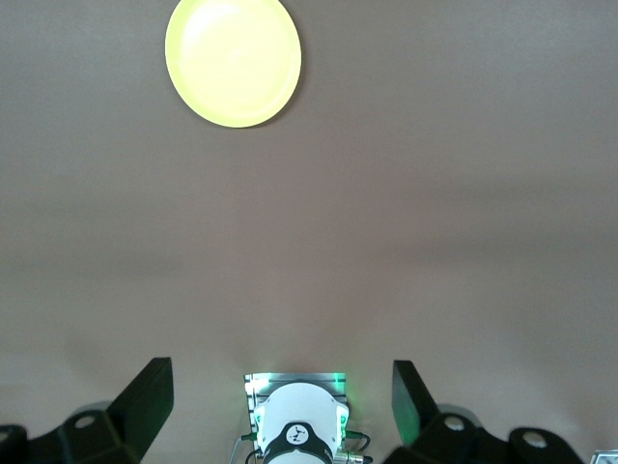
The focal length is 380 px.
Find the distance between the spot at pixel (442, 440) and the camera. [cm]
9.8 centimeters
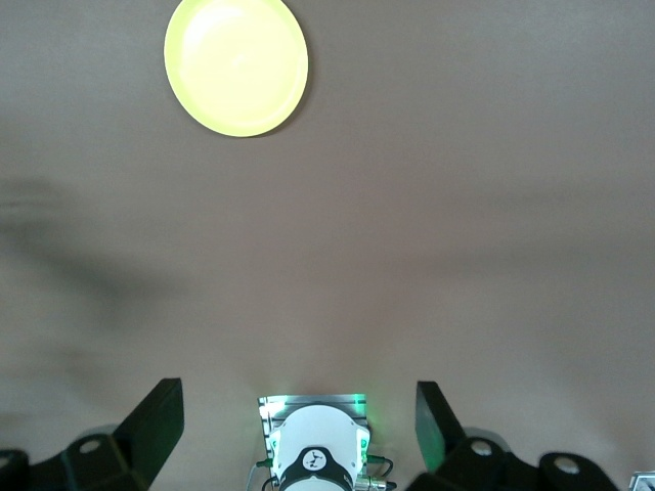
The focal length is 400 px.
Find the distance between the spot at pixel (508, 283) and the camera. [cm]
63.4 centimeters
